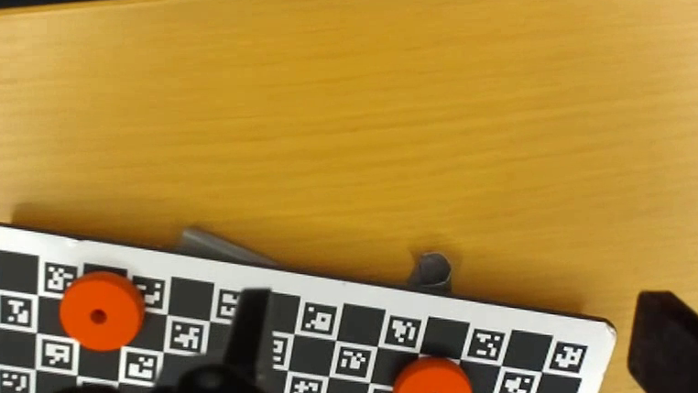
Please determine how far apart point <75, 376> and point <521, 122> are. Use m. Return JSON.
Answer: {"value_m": 0.243}
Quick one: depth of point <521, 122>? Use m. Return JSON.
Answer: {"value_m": 0.313}
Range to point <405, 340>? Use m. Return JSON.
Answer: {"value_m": 0.315}
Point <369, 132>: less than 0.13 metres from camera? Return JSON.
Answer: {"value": false}
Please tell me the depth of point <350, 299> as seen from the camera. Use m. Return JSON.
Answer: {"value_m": 0.309}
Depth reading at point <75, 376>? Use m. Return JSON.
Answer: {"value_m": 0.317}
